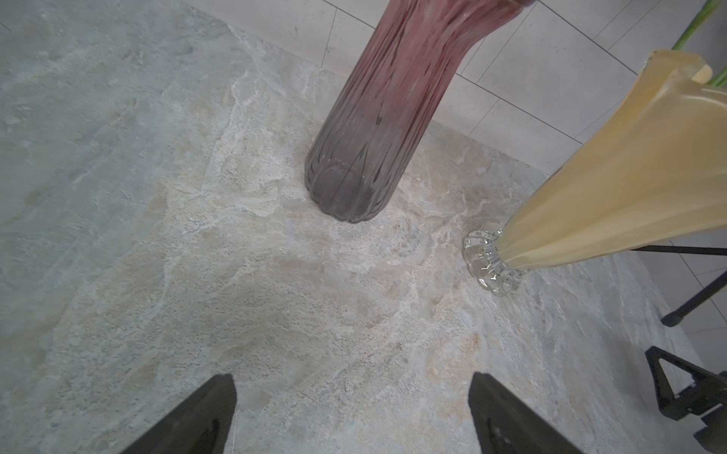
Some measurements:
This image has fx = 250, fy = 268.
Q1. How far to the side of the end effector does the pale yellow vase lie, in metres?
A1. 0.212 metres to the right, more or less.

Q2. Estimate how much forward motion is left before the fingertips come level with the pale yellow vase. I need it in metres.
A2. Estimated 0.121 metres.

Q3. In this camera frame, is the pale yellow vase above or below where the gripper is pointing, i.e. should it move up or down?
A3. It's up.

